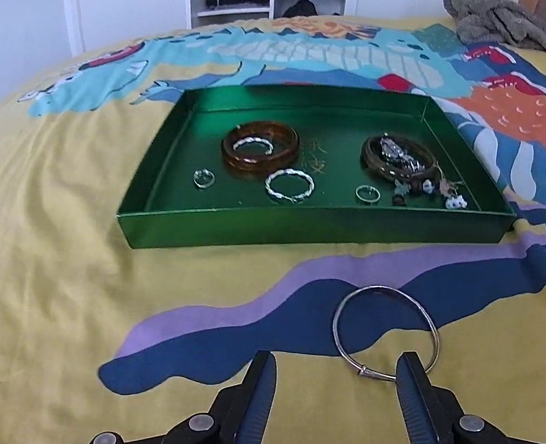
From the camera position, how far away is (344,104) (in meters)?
0.383

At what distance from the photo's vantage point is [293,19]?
0.927m

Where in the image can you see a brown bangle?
(261, 150)

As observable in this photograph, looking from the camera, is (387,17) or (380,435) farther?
(387,17)

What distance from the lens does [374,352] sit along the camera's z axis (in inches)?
6.92

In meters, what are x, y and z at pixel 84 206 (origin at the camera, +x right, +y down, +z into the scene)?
(-0.179, -0.021, 0.279)

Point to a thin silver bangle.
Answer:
[386,331]

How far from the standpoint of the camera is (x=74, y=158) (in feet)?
1.126

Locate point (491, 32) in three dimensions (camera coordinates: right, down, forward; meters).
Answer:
(0.496, -0.501, 0.598)

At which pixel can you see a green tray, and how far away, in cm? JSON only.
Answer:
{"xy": [313, 228], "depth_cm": 22.5}

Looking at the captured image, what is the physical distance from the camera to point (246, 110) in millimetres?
388

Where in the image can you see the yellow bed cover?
(31, 314)

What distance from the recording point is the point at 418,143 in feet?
1.030

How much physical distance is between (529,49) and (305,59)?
0.550 meters

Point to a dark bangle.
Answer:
(396, 157)

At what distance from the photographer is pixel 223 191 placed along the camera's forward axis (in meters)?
0.279

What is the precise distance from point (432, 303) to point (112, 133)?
0.394 metres

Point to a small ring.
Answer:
(204,177)

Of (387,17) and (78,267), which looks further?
(387,17)

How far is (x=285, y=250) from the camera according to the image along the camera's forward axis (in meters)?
0.229

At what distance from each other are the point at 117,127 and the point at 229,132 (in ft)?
0.577

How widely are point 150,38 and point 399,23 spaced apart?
808 mm

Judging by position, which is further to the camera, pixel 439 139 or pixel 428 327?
pixel 439 139
